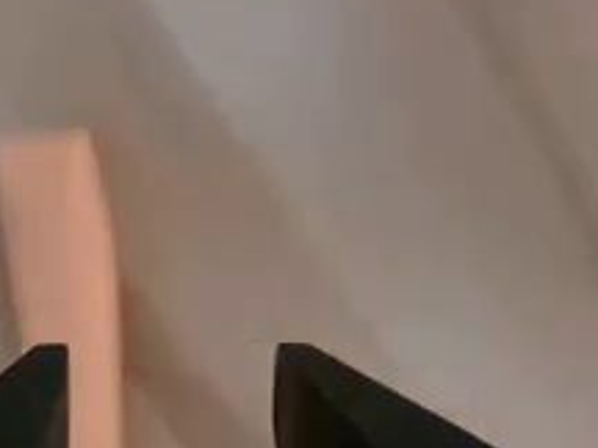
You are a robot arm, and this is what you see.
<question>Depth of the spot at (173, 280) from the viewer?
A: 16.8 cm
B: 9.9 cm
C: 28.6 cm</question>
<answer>A: 16.8 cm</answer>
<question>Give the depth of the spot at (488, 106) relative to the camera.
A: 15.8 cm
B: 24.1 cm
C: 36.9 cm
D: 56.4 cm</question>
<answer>A: 15.8 cm</answer>
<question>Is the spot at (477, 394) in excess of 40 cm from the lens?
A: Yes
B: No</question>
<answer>B: No</answer>
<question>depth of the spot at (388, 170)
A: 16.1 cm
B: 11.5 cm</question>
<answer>A: 16.1 cm</answer>
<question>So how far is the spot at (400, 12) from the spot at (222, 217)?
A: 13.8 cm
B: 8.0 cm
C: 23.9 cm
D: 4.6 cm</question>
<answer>D: 4.6 cm</answer>
